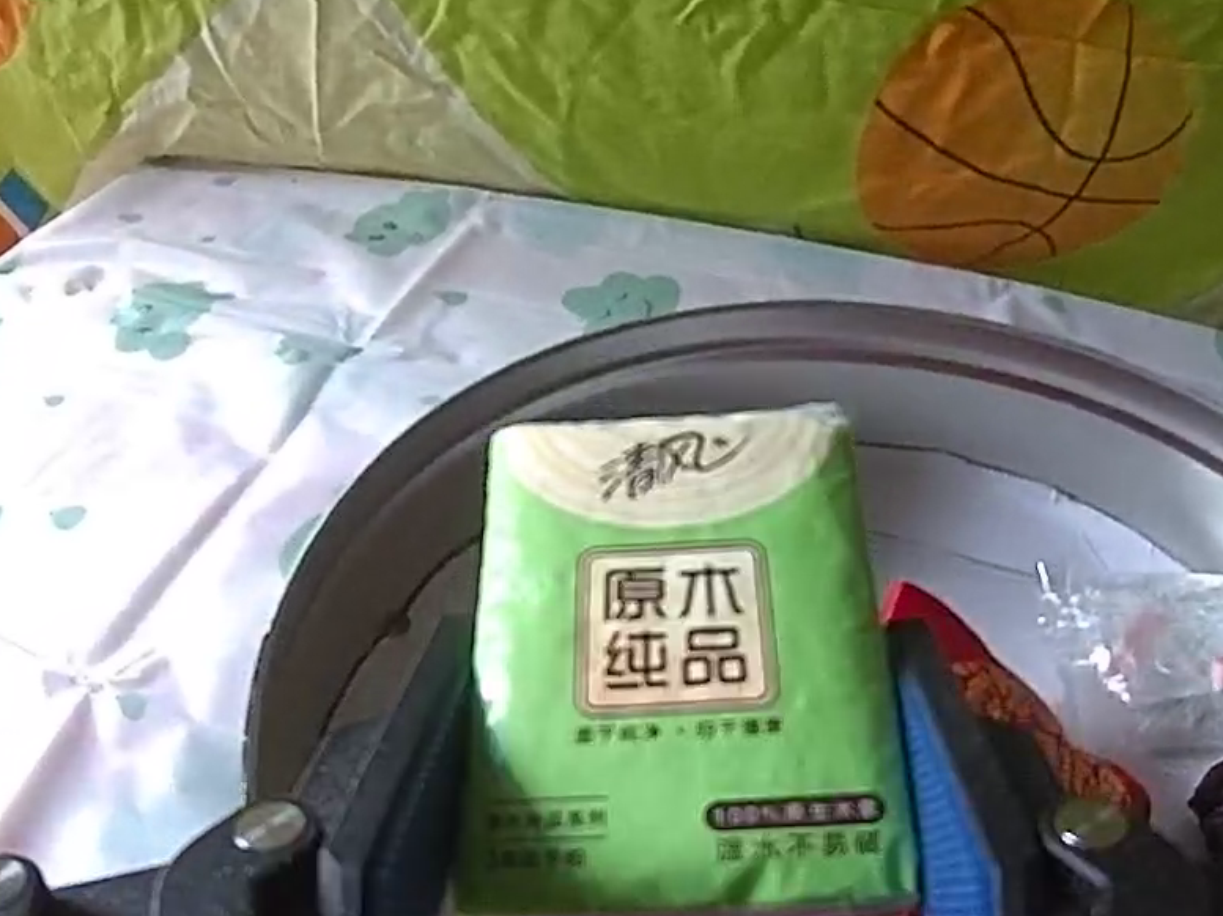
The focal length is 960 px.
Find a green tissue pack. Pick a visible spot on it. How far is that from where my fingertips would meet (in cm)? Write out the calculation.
Where the fingertips would meet: pixel (677, 648), depth ≈ 13.1 cm
Green tissue pack: pixel (685, 753), depth ≈ 9.7 cm
Forward = object depth − fingertip depth = 9.7 − 13.1 = -3.4 cm
Right of the fingertips ≈ 0.1 cm
Down from the fingertips ≈ 0.3 cm
Straight-line distance = √(forward² + right² + down²) = √((-3.4)² + 0.1² + 0.3²) = 3.4 cm
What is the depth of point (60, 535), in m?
0.24
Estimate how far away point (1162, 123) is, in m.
0.37
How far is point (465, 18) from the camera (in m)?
0.38
